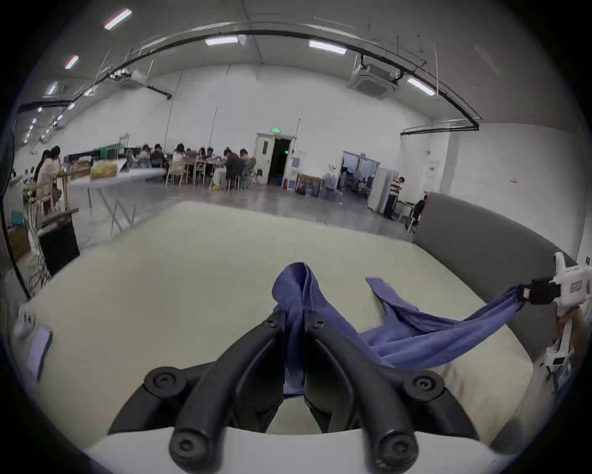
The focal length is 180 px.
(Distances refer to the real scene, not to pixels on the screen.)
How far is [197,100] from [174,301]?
28.540ft

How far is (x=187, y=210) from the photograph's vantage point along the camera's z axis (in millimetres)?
983

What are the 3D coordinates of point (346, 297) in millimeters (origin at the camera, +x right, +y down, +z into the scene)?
(162, 193, 533)

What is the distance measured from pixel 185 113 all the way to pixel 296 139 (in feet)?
16.862

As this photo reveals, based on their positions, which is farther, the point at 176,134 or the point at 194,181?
the point at 176,134

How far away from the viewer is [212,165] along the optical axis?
15.048 ft

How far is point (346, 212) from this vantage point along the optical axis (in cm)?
499.3

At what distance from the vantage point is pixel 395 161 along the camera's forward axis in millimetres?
6585

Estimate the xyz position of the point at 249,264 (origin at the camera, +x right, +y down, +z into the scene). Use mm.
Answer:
(-164, 95, 601)

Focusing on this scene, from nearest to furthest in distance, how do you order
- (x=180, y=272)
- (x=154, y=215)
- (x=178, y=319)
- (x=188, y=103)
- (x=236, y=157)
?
1. (x=178, y=319)
2. (x=180, y=272)
3. (x=154, y=215)
4. (x=236, y=157)
5. (x=188, y=103)

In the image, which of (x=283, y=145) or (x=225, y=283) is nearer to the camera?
(x=225, y=283)

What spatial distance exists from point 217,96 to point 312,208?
6398mm

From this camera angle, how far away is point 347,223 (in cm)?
371.4

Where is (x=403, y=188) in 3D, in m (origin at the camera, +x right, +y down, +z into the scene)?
(5.029, -2.311, 7.020)

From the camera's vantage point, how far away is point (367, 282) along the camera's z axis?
0.641 metres

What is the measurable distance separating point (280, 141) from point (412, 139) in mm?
6088

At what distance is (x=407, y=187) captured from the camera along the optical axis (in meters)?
6.993

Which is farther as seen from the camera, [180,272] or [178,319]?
[180,272]

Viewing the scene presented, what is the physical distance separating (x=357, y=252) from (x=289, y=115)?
22.982ft

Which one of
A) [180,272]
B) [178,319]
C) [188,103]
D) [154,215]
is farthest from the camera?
[188,103]

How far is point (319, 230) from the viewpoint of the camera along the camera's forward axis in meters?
1.126

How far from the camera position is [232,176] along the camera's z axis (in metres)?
4.399

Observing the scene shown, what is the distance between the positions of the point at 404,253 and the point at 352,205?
591.1 cm
